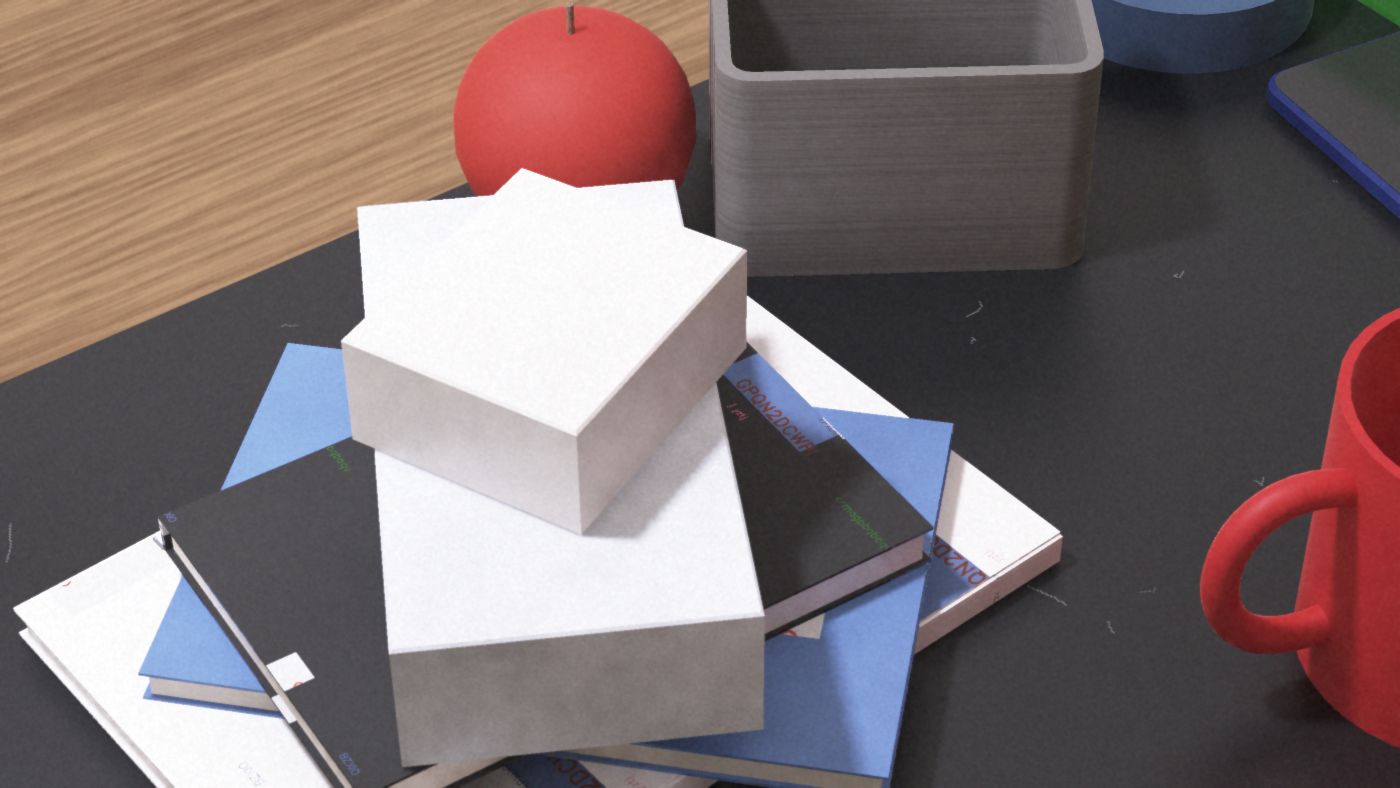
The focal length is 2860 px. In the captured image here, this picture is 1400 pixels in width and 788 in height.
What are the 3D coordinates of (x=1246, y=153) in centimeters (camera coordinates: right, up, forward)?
(17.9, 7.9, 93.4)

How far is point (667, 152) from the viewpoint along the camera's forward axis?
0.868 meters

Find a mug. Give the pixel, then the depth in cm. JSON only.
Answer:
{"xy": [1341, 548], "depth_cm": 72.5}

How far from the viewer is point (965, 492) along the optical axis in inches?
31.47

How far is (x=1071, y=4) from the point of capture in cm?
87.9

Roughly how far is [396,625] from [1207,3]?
416 mm

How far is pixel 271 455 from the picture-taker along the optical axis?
798 mm

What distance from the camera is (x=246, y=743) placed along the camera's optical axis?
0.732 m

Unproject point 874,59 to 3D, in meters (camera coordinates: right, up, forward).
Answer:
(0.057, 0.109, 0.934)

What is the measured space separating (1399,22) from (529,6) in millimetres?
1609

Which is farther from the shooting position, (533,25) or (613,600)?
(533,25)

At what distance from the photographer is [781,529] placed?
75.6cm

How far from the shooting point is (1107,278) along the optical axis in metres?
0.887

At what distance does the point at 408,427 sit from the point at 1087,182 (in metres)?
0.265

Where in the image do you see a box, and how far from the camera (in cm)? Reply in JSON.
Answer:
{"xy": [547, 348], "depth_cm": 69.5}

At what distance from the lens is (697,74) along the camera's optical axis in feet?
8.293

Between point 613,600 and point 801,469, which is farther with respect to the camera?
point 801,469

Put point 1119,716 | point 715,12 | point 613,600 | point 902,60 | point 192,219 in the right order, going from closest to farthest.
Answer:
point 613,600
point 1119,716
point 715,12
point 902,60
point 192,219

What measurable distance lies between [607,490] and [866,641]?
8.9cm
